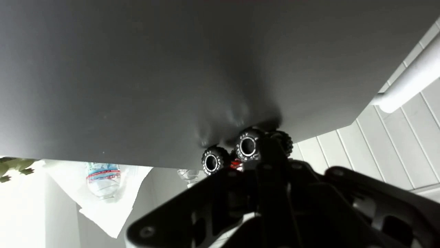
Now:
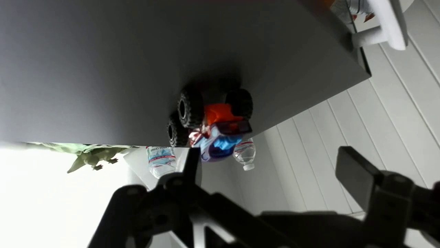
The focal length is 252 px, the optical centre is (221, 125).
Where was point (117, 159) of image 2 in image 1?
[32, 170]
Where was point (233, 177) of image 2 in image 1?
[151, 193]
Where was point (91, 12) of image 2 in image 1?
[300, 66]
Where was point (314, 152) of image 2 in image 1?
hidden
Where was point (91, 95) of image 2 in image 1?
[198, 123]
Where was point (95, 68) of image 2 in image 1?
[236, 104]
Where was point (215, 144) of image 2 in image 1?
moved
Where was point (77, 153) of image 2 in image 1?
out of view
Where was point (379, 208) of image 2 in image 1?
on the gripper
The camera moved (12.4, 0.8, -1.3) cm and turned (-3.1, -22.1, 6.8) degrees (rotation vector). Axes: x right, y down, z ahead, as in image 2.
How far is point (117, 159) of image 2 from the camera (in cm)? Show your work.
Match in image 1: (32, 170)
Lens distortion: small
With the camera's turn undone = (32, 170) rotated by (3.1, 22.1, -6.8) degrees = (160, 163)
Shift in x = 160 - 117 = 43 px
Pixels from centre = 160 - 221 = -61 px
Depth = (focal length × move right - pixels from centre × move ahead) / shift = (252 × 12.4 - (-61) × (-1.3)) / 43 = (3124.8 - 79.3) / 43 = 3045.5 / 43 = 70.8 cm
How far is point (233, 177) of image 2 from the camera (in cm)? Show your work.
Match in image 1: (151, 193)
Lens distortion: small
With the camera's turn undone = (151, 193) rotated by (3.1, 22.1, -6.8) degrees = (258, 179)
Shift in x = 258 - 233 = 25 px
Pixels from centre = 258 - 221 = 37 px
Depth = (focal length × move right - pixels from centre × move ahead) / shift = (252 × 12.4 - 37 × (-1.3)) / 25 = (3124.8 - (-48.1)) / 25 = 3172.9 / 25 = 126.9 cm
